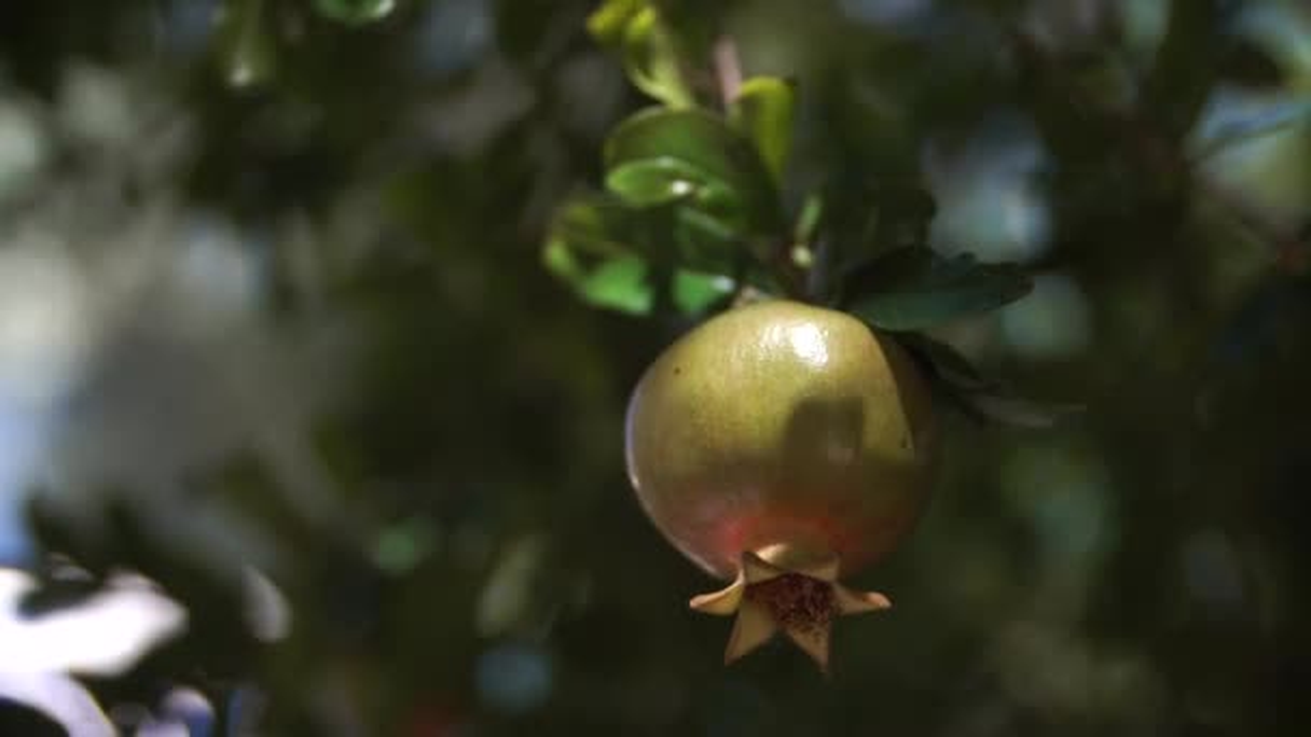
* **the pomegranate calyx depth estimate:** 0.50 metres
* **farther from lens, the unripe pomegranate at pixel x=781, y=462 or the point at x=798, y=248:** the point at x=798, y=248
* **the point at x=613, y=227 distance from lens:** 0.56 metres
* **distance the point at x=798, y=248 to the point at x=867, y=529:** 0.10 metres
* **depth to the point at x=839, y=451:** 0.47 metres
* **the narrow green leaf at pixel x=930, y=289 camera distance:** 0.50 metres
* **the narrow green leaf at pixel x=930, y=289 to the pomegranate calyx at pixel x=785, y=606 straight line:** 0.08 metres
